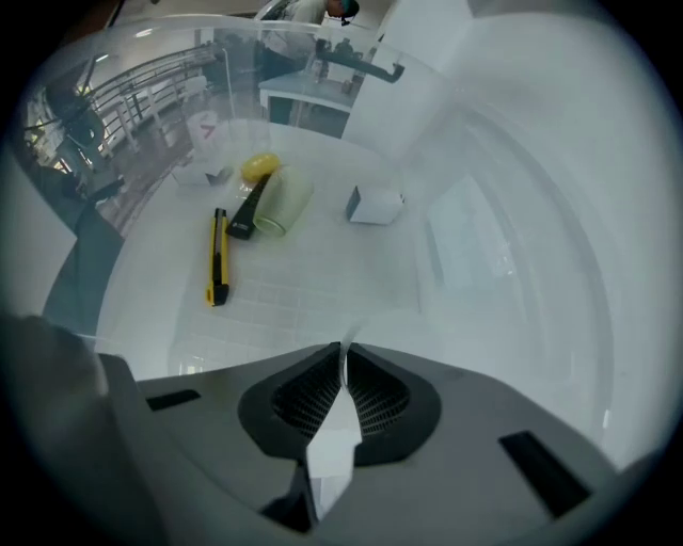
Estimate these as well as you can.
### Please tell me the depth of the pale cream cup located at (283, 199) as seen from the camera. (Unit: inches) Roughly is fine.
From where the picture was taken, the pale cream cup located at (283, 199) is about 9in away.

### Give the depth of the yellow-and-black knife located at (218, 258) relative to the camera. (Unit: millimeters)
In camera coordinates, the yellow-and-black knife located at (218, 258) has a depth of 205mm.

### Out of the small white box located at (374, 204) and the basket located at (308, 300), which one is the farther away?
Depth comparison of the small white box located at (374, 204) and the basket located at (308, 300): the farther is the small white box.

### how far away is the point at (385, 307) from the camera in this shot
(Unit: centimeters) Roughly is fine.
Looking through the camera, the point at (385, 307) is about 28cm away.

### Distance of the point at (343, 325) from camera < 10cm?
Nope.

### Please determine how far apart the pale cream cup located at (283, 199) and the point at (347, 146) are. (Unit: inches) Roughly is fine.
The vector from the pale cream cup located at (283, 199) to the point at (347, 146) has a length of 14in.

